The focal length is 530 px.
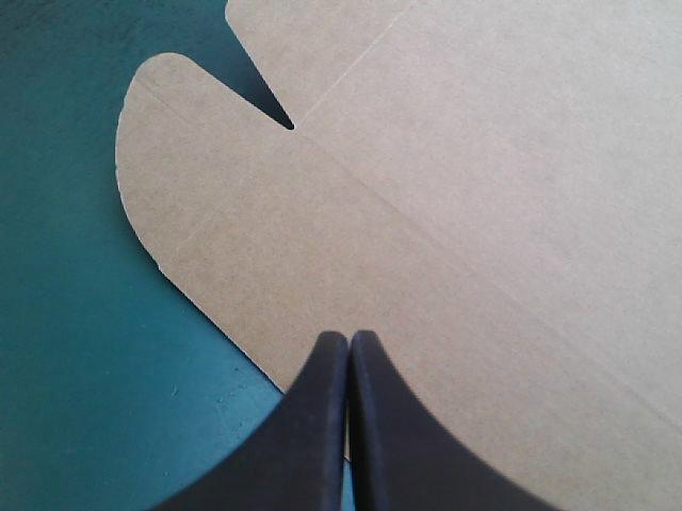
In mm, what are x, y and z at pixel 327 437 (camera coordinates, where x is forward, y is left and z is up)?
(77, 2, -30)

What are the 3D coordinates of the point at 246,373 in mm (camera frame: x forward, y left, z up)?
(247, 44, -67)

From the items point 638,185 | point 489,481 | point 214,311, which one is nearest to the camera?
point 489,481

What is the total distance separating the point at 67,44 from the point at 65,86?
4.2 cm

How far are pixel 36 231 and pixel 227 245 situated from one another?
10.2 centimetres

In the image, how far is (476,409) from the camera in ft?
0.790

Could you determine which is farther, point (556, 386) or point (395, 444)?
point (556, 386)

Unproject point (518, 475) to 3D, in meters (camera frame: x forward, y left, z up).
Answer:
(0.227, -0.076, -0.104)

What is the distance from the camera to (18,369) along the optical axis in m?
0.244

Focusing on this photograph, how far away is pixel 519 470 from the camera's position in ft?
0.748

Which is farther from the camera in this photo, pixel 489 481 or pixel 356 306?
pixel 356 306

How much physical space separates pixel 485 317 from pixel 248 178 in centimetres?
15.1

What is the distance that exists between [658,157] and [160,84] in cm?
30.7

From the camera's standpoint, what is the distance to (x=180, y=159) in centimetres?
31.0

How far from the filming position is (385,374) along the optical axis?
9.7 centimetres

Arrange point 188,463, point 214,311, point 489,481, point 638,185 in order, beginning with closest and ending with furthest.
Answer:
point 489,481 → point 188,463 → point 214,311 → point 638,185

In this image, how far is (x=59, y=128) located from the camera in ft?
1.056

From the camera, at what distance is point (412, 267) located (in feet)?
0.909

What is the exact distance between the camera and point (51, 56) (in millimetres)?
355

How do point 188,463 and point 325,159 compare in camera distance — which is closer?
point 188,463

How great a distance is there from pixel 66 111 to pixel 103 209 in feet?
0.270

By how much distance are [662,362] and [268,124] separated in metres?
0.246

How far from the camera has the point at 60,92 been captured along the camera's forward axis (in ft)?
1.109
